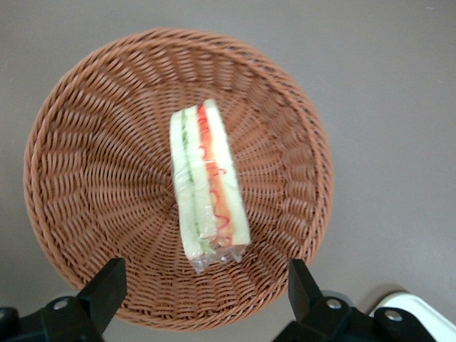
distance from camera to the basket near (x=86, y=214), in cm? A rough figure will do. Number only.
30
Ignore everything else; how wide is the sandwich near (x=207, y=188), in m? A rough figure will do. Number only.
0.05
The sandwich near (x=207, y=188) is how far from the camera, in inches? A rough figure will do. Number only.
8
